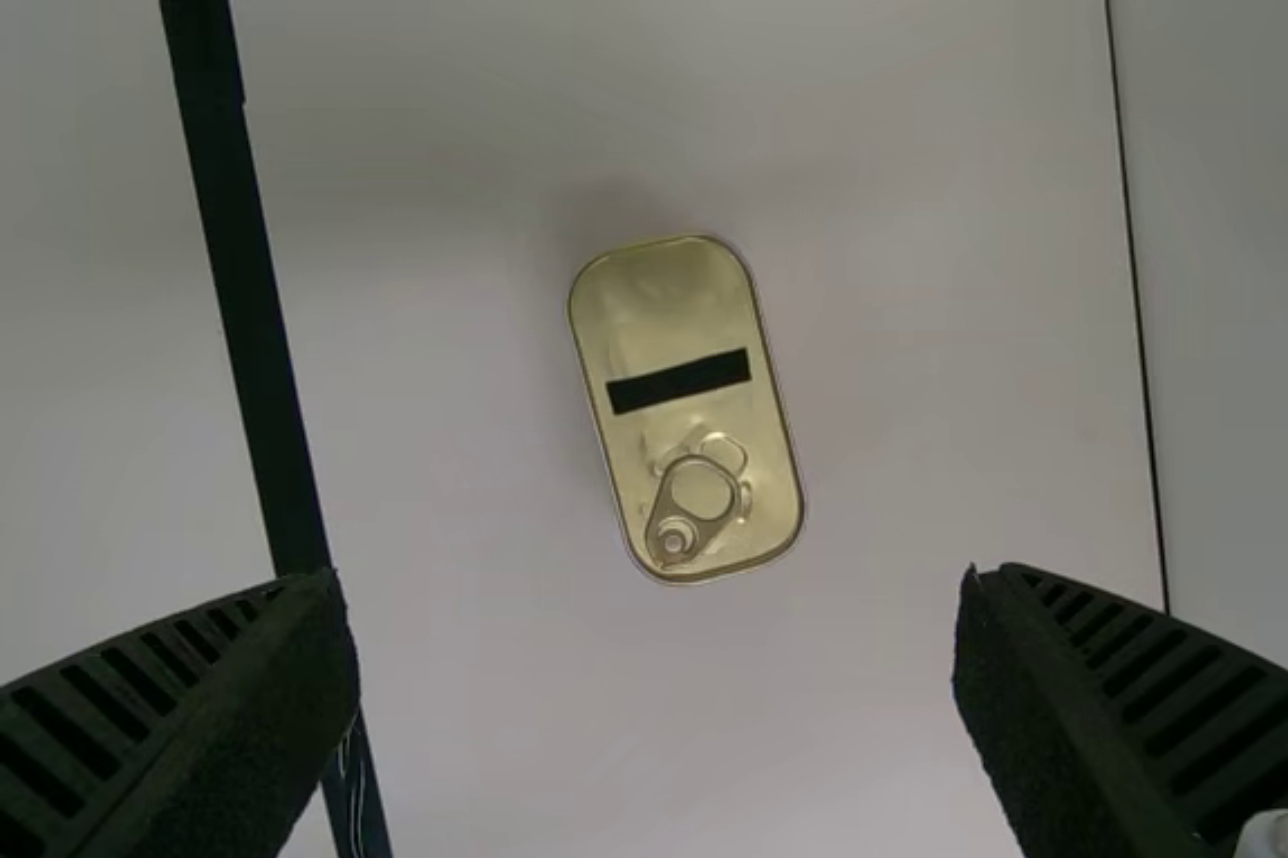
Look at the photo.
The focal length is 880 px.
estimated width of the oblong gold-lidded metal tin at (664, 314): 2 inches
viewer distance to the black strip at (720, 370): 10 inches
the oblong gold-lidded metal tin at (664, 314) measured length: 4 inches
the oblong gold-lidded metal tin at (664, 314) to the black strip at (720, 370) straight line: 1 inch
